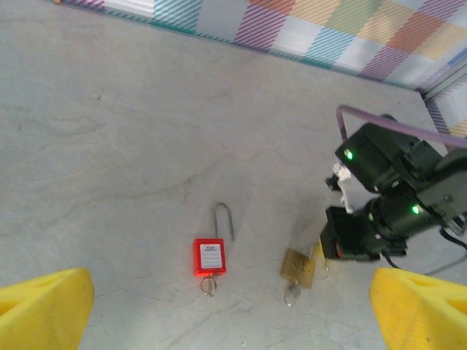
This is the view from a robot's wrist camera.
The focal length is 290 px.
Question: Would pushing the brass padlock located at (x=297, y=270) away from the white rectangular label located at (x=211, y=257) send it rightward in this image?
Answer: Yes.

Question: In the camera image, which one lacks the other on its left side: the white rectangular label located at (x=211, y=257) or the brass padlock located at (x=297, y=270)?
Answer: The white rectangular label.

